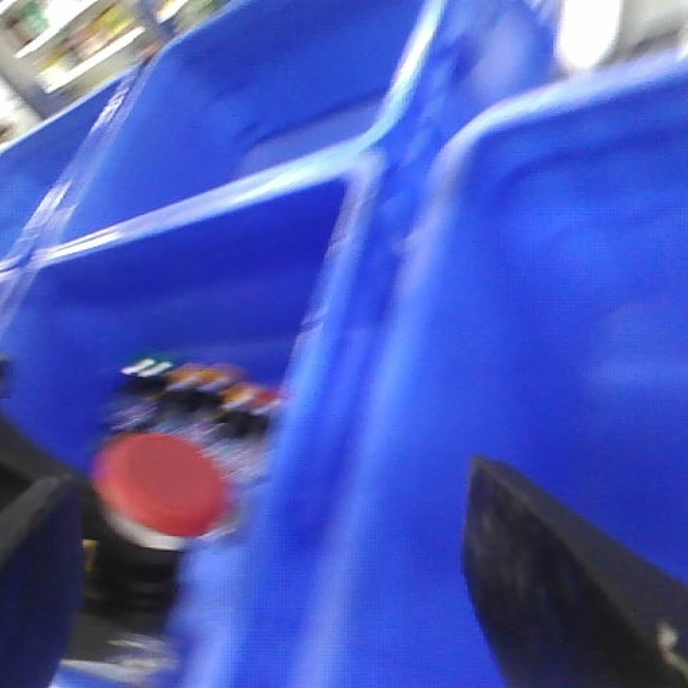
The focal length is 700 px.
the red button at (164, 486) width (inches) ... 1.5
